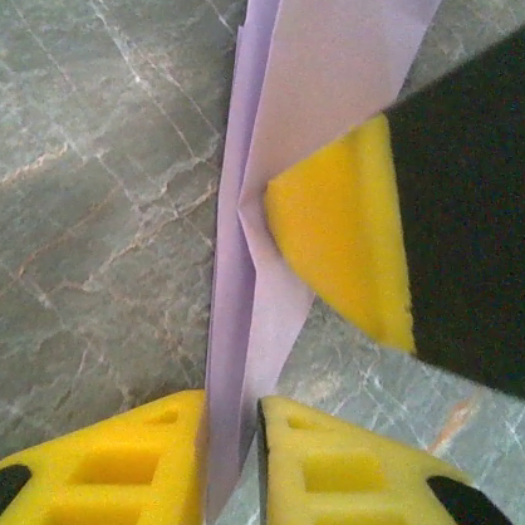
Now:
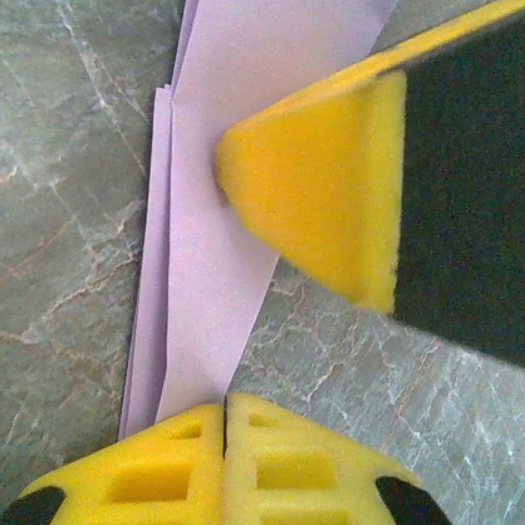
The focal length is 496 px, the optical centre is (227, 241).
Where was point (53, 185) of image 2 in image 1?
[99, 156]
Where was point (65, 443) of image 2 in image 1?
[129, 377]
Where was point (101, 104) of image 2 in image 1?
[136, 81]
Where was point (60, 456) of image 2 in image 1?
[126, 387]
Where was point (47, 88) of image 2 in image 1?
[86, 73]
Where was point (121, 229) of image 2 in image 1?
[164, 190]
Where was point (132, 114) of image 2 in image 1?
[167, 86]
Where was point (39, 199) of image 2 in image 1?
[88, 169]
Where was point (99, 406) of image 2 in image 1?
[157, 346]
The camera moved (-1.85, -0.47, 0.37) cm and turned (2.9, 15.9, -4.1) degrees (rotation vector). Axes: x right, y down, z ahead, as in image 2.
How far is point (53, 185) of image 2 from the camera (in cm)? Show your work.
Same point in image 1: (99, 156)
Lens distortion: small
Without the rotation = (99, 156) rotated by (-2.9, -15.9, 4.1) degrees = (-55, 158)
Shift in x = -55 - 53 = -108 px
Pixels from centre = -55 - 227 = -282 px
Depth = (focal length * move right - pixels from centre * move ahead) / shift = (496 * (-1.85) - (-282) * 0.37) / (-108) = (-917.6 - (-104.34)) / (-108) = -813.26 / (-108) = 7.5 cm
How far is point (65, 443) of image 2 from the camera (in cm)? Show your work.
Same point in image 1: (129, 377)
Lens distortion: small
Without the rotation = (129, 377) rotated by (-2.9, -15.9, 4.1) degrees = (-42, 407)
Shift in x = -42 - 65 = -107 px
Pixels from centre = -42 - 227 = -269 px
Depth = (focal length * move right - pixels from centre * move ahead) / shift = (496 * (-1.85) - (-269) * 0.37) / (-107) = (-917.6 - (-99.53)) / (-107) = -818.07 / (-107) = 7.6 cm
